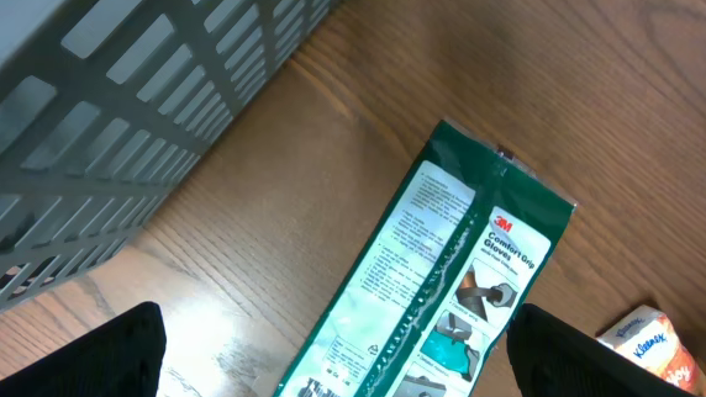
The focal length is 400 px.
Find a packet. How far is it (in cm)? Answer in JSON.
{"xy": [472, 225], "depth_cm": 33.1}
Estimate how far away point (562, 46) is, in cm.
36.3
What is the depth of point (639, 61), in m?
0.365
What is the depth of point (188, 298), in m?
0.325
